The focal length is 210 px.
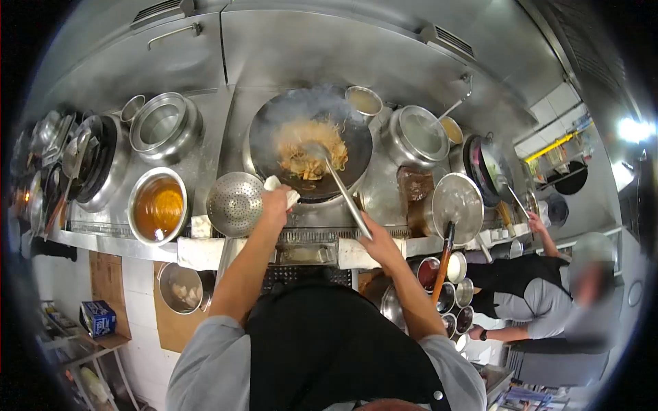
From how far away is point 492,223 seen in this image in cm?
130.7

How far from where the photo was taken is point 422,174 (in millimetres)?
1055

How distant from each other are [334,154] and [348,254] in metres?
0.388

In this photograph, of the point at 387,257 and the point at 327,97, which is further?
the point at 327,97

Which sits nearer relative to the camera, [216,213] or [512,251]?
[216,213]

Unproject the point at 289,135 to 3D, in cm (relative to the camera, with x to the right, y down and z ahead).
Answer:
(-16.5, -27.7, 77.3)

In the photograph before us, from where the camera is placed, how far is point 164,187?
0.743 meters

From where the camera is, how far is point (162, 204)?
0.662m

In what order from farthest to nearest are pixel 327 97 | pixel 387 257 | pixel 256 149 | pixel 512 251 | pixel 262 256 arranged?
pixel 512 251 > pixel 327 97 > pixel 256 149 > pixel 387 257 > pixel 262 256

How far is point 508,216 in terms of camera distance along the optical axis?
4.019 ft

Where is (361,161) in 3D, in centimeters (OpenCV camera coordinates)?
(11.1, -17.6, 79.4)

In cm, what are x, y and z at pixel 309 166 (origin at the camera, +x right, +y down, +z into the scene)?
(-8.5, -14.9, 77.2)

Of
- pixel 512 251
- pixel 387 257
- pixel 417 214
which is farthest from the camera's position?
pixel 512 251

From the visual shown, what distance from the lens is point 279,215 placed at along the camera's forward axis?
1.772ft

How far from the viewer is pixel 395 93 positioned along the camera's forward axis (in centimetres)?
112.3

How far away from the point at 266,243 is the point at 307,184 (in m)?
0.319

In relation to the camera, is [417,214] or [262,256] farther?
[417,214]

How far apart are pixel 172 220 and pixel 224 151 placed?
38.1 centimetres

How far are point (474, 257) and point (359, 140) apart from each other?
1950 mm

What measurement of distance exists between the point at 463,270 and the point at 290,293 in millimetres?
899

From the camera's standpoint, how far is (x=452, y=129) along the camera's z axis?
1.115 meters

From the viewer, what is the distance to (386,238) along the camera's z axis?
0.530m

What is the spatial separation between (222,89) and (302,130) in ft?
1.753
